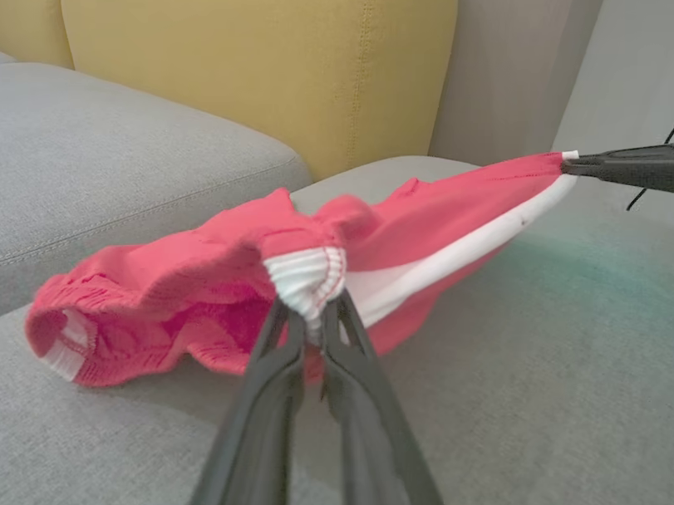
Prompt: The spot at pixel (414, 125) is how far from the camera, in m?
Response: Approximately 0.781 m

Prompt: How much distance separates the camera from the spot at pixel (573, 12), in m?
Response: Approximately 0.712 m

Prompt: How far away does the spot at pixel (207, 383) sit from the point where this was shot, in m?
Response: Approximately 0.202 m

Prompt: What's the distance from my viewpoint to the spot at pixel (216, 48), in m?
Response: Approximately 0.776 m

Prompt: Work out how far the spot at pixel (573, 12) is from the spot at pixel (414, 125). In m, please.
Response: Approximately 0.318 m

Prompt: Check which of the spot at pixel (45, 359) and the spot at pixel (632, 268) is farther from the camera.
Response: The spot at pixel (632, 268)

